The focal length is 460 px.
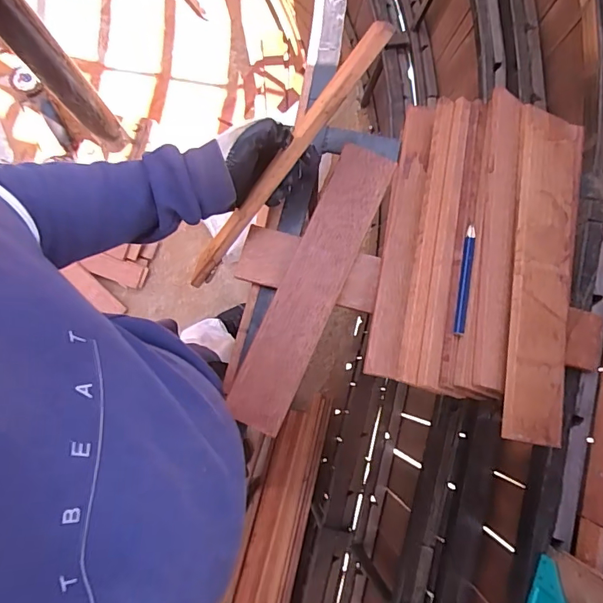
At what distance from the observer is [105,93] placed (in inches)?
57.57

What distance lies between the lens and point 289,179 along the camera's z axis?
19.60 inches

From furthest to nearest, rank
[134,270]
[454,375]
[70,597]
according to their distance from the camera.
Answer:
[134,270] > [454,375] > [70,597]

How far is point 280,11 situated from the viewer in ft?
4.815

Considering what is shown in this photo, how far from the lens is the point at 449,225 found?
0.484 m

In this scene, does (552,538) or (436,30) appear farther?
(436,30)

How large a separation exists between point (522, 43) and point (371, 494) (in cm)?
92.8

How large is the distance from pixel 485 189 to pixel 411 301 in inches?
5.85

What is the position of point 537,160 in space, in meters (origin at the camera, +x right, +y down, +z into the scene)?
(0.259, -0.154, 0.492)

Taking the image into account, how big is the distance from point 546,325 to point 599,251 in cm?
15.0

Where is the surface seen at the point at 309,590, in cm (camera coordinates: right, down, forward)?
(1.8, 62.7, 101.6)

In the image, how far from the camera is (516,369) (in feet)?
1.430

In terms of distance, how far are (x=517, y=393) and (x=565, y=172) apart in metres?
0.257

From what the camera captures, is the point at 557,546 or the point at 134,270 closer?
the point at 557,546

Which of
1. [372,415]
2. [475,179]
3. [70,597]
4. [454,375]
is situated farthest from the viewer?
[372,415]

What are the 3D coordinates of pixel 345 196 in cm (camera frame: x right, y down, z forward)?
(5.0, -11.9, 51.2)

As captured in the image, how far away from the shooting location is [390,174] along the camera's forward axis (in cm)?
51.6

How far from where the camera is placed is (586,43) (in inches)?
27.71

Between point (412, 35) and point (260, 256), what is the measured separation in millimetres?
955

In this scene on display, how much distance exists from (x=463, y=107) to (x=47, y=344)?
492mm

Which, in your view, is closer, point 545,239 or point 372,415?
point 545,239

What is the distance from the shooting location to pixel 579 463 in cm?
49.3

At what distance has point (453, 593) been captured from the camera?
67.3 centimetres
